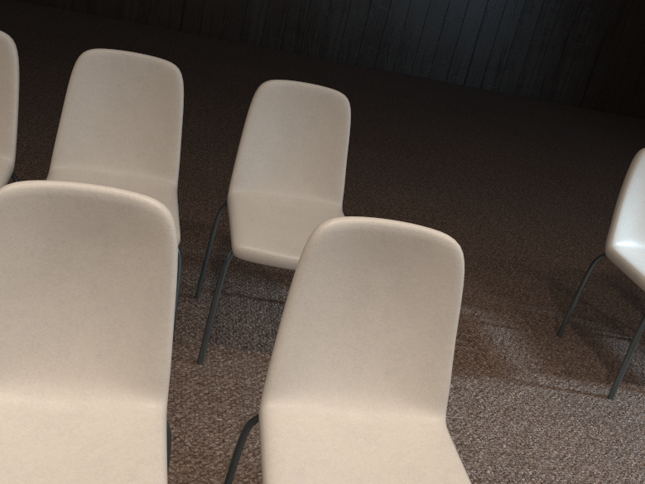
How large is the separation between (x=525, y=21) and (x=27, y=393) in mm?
7490

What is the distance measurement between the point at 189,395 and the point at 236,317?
1.65ft

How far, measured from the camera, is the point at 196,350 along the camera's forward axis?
2.57 meters

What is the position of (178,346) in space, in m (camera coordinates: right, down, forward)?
(-0.50, 0.35, 2.56)

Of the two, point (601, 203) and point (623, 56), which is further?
point (623, 56)

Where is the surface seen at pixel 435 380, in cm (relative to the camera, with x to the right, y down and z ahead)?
(26, 32, 171)

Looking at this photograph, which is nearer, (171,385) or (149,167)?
(171,385)

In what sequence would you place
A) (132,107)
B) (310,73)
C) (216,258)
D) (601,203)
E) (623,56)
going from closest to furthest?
(132,107) < (216,258) < (601,203) < (310,73) < (623,56)

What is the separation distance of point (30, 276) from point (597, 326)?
270cm

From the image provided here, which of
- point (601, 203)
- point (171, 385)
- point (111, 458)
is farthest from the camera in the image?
point (601, 203)

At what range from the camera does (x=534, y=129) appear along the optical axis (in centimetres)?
683

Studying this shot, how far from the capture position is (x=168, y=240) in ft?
4.82

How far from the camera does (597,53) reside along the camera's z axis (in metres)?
8.18

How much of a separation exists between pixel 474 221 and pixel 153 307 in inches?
119

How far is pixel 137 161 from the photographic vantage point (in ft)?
8.44

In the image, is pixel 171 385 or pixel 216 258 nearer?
pixel 171 385

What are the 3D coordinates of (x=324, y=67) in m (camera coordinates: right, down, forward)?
(0.02, -1.78, 7.29)

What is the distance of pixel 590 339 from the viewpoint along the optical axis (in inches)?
129

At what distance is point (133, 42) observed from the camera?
6.42 meters

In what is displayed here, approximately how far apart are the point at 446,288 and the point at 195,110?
145 inches

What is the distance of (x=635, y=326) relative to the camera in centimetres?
350

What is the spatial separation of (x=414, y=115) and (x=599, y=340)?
133 inches

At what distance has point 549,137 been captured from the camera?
21.8ft
